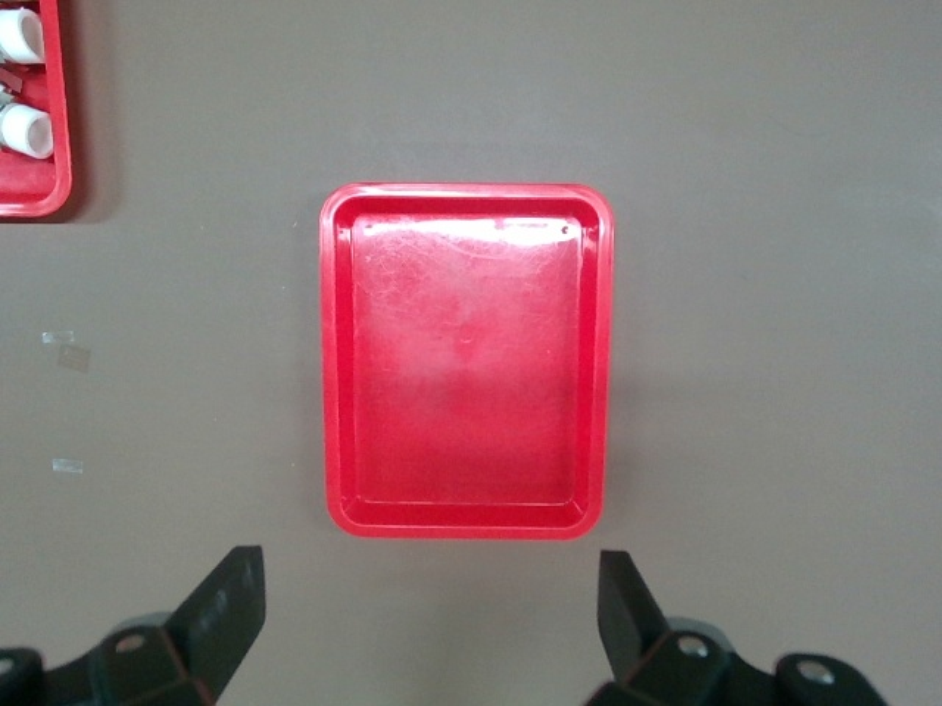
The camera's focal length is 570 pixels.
Side offset from my fingertips to the red tray at (465, 293)?
=> Right by 6 mm.
Robot, how far forward along the approach axis is the red tray at (465, 293) from your fingertips?
=> 393 mm.
Q: Based on the wrist camera image, which vertical direction must the end effector shift to point directly at the red tray at (465, 293)?
=> Up.
